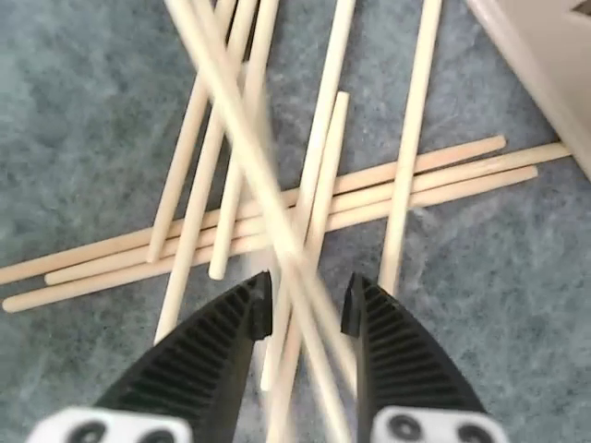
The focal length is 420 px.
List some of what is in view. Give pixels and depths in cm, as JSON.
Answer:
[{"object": "slanting chopstick", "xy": [242, 138], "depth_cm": 13.8}]

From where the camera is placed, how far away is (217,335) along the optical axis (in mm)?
101

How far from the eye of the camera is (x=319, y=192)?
0.479 feet

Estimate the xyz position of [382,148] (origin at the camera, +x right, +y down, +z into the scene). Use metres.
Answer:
(0.028, -0.027, 0.149)

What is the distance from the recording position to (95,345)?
0.508ft

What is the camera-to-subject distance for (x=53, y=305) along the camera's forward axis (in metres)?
0.15

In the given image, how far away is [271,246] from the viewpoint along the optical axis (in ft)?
0.49

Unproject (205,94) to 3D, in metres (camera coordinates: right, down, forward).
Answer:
(-0.034, -0.044, 0.144)

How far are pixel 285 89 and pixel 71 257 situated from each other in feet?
0.31

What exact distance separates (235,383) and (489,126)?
121 millimetres

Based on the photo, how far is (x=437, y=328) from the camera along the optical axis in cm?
15.8

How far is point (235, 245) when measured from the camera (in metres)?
0.15

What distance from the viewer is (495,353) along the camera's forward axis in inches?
6.32

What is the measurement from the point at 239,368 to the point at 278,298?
0.05 m

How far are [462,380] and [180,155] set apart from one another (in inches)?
4.33
